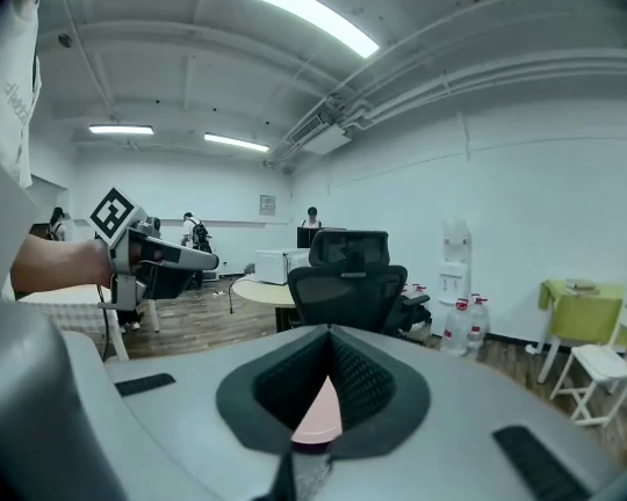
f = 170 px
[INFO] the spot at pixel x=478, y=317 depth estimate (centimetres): 122
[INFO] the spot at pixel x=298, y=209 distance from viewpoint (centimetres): 464
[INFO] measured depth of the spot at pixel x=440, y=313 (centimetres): 156
